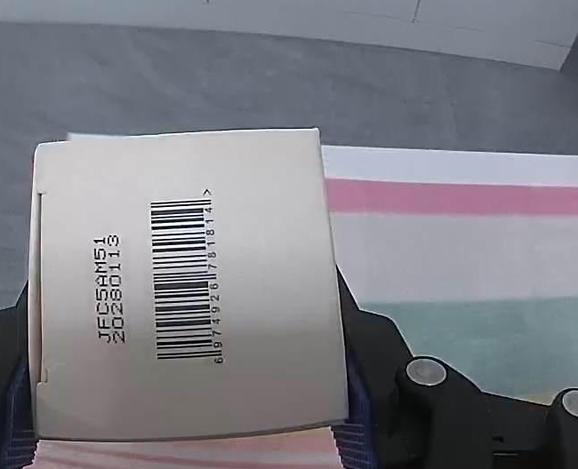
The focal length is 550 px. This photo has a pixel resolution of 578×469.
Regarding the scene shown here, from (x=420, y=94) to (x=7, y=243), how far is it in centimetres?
91.4

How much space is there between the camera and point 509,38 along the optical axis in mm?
1196

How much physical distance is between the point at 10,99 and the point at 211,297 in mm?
1169

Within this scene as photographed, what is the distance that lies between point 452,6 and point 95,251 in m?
1.219

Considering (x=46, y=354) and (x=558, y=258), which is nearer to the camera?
(x=46, y=354)

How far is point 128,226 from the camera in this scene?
8.6cm

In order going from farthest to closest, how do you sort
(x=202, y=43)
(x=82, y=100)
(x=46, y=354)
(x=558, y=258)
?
(x=202, y=43) → (x=82, y=100) → (x=558, y=258) → (x=46, y=354)

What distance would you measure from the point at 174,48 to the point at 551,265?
97.2 centimetres

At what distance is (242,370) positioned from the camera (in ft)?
0.279

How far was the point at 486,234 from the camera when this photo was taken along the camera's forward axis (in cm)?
47.7

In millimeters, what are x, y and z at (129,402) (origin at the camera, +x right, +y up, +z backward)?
(-24, -27, -81)

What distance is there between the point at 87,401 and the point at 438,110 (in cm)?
117.8

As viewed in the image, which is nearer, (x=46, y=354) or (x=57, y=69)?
(x=46, y=354)

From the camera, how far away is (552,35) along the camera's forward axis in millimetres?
1175

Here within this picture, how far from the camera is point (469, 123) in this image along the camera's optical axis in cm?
115.3

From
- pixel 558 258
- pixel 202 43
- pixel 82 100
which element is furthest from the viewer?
pixel 202 43

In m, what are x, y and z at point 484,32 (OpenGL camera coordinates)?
(0.482, 0.452, -1.183)

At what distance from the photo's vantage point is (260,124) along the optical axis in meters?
1.089

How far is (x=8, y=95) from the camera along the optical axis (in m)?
1.056

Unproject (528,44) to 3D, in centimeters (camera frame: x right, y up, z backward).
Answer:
(61.2, 43.1, -120.7)

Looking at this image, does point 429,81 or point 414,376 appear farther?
point 429,81

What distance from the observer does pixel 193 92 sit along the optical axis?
1.111 m

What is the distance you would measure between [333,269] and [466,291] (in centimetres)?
38.8
